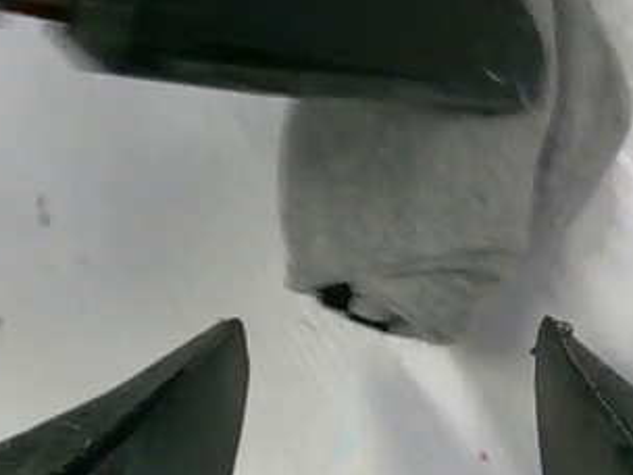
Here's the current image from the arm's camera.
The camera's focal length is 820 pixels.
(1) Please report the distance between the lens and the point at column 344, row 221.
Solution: ~15.5 centimeters
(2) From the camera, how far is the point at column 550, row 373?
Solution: ~12.5 centimeters
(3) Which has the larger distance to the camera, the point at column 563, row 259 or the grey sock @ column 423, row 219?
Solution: the point at column 563, row 259
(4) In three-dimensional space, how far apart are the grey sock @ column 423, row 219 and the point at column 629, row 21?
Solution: ~6.3 centimeters
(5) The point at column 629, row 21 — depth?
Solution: ~16.3 centimeters
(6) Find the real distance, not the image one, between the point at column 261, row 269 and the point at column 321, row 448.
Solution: ~4.9 centimeters
